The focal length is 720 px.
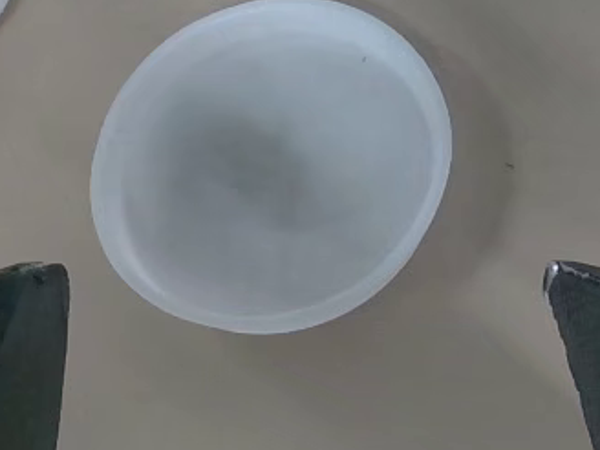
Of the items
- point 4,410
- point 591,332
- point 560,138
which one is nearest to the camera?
point 4,410

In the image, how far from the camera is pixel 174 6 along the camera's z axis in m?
0.152

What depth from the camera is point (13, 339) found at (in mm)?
74

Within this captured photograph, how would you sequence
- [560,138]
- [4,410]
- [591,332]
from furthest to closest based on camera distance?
[560,138] → [591,332] → [4,410]

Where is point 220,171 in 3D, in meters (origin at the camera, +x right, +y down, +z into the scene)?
(-0.015, -0.010, 0.134)

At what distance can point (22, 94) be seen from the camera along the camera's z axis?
0.153 metres

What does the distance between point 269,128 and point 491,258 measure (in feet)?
0.151

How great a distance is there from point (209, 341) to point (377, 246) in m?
0.033

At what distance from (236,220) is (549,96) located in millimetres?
59

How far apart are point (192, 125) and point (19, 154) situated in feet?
0.130

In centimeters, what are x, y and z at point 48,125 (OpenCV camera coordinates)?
(-5.3, -2.1, 14.8)

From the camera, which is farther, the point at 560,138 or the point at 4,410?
the point at 560,138

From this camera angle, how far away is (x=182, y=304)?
0.125 metres

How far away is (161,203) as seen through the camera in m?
0.134

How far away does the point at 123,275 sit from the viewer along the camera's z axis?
0.128 m

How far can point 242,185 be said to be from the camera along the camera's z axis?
133 mm

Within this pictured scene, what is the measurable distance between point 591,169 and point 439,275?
0.102ft

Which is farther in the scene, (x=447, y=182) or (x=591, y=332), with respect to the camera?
(x=447, y=182)

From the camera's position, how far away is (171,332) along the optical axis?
12.5 centimetres

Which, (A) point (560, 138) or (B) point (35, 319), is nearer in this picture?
(B) point (35, 319)

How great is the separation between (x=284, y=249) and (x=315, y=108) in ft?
0.090

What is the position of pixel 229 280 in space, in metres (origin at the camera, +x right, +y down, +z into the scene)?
(-0.013, 0.010, 0.126)

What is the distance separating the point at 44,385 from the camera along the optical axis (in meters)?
0.083
